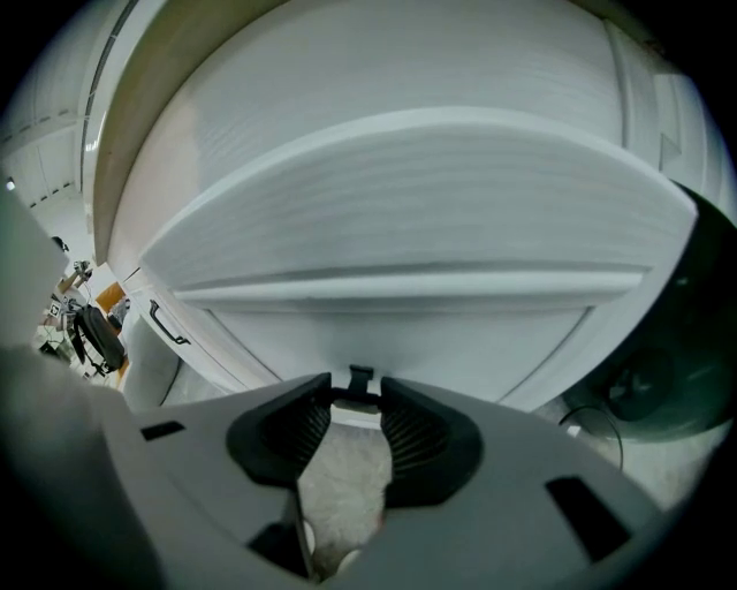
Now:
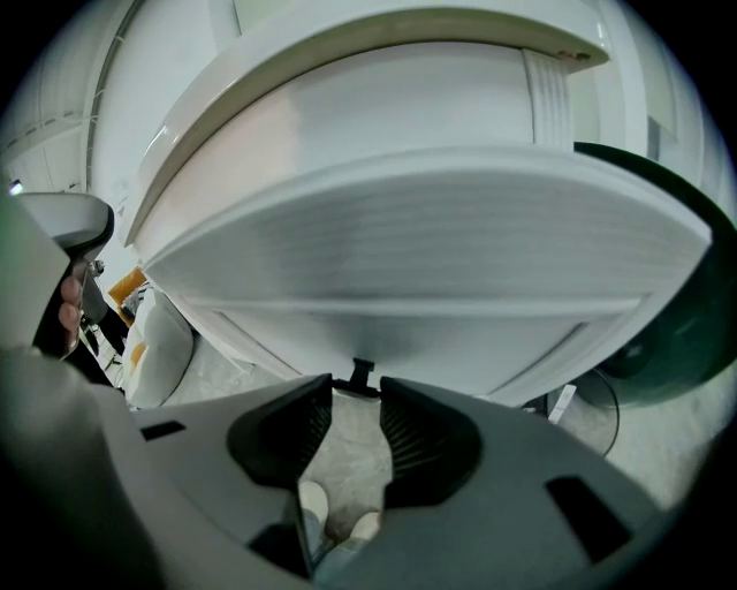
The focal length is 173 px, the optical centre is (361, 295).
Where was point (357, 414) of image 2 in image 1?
[346, 450]
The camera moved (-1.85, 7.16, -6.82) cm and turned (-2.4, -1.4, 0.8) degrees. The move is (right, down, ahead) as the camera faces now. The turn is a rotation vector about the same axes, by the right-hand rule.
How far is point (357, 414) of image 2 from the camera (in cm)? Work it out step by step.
In image 1: (346, 450)
Lens distortion: too large to triangulate
Depth by eye ≈ 55.1 cm
